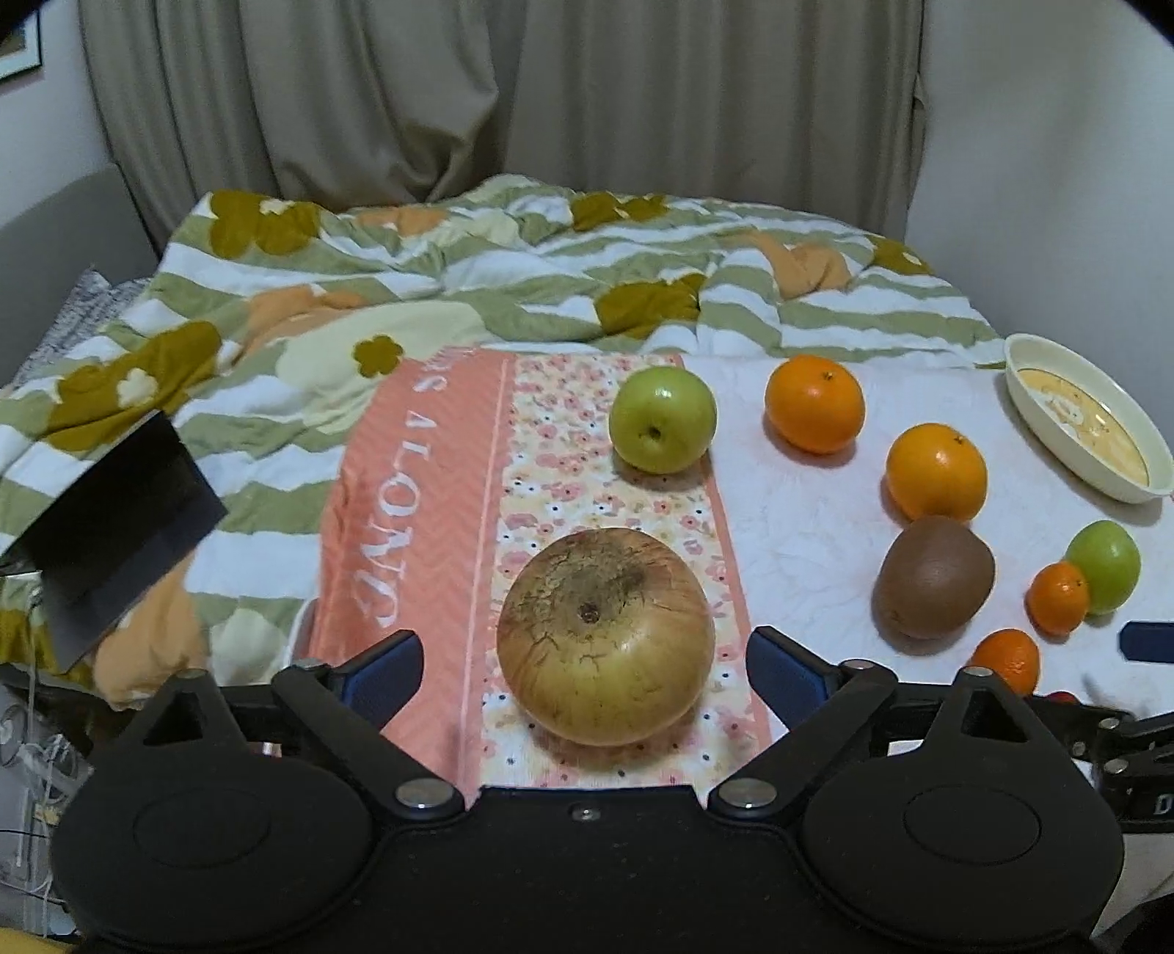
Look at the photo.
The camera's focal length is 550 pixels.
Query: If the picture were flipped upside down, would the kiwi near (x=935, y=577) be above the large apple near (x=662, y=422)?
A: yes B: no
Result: A
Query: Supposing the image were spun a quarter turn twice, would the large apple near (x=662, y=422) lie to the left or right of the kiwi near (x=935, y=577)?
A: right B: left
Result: A
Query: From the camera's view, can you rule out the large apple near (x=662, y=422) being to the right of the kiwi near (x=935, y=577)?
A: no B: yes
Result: B
